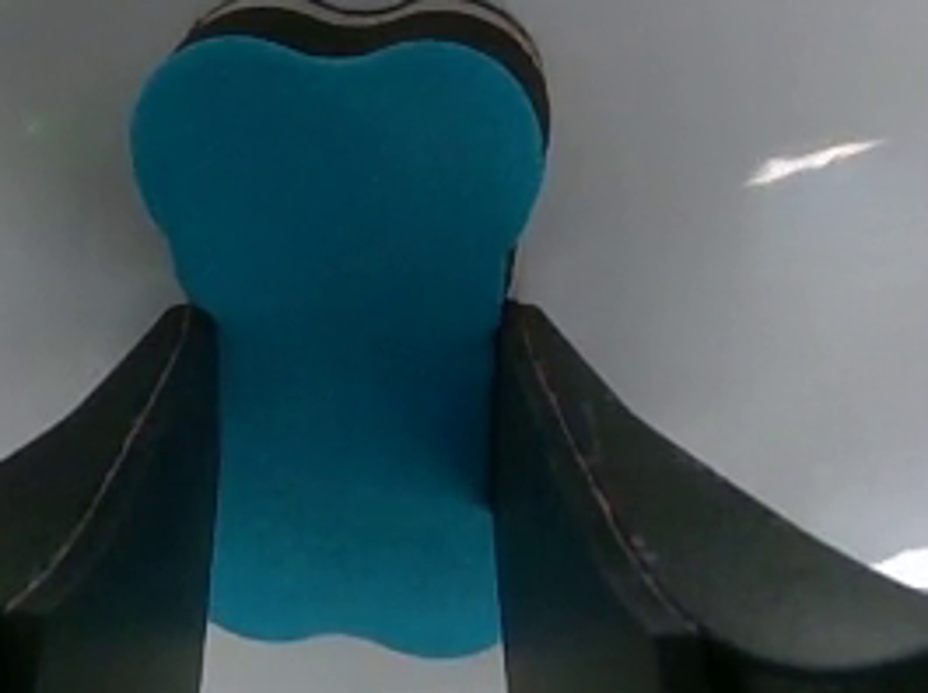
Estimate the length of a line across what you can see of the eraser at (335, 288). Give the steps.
Real size ≈ 7.1 cm
Edges: (328, 636), (342, 14)
Size in pixels = √((342 - 328)² + (636 - 14)²) = 622 px
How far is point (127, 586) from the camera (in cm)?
9.0
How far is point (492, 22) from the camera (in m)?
0.143
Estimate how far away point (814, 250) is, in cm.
15.4
